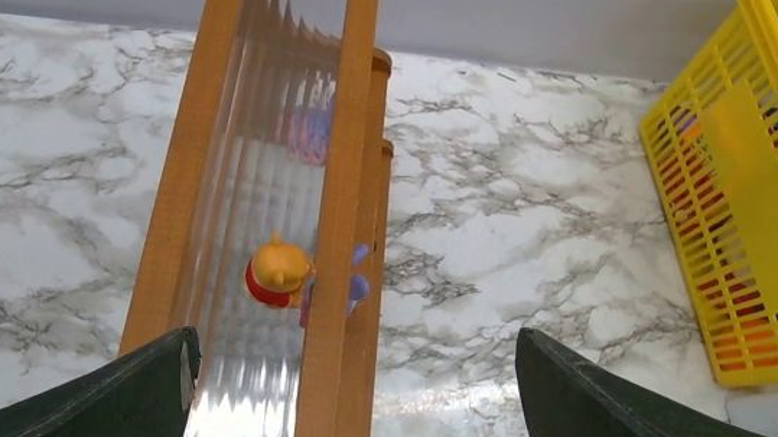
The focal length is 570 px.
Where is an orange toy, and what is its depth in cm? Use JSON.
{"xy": [277, 273], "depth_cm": 24.7}
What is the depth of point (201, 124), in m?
0.309
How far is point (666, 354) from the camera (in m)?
0.690
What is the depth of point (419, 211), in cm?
66.9
